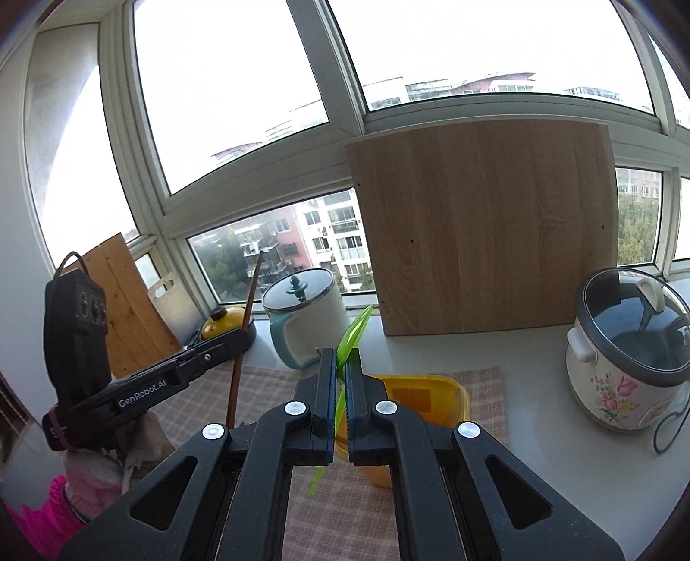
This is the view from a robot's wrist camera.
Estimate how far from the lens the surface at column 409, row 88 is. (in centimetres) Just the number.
42.6

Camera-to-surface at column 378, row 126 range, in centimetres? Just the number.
46.6

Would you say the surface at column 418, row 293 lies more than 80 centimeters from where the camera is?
no

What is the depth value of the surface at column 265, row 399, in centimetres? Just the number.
50.0

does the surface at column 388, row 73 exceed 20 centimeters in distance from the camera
yes

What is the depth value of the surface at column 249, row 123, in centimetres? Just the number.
52.8

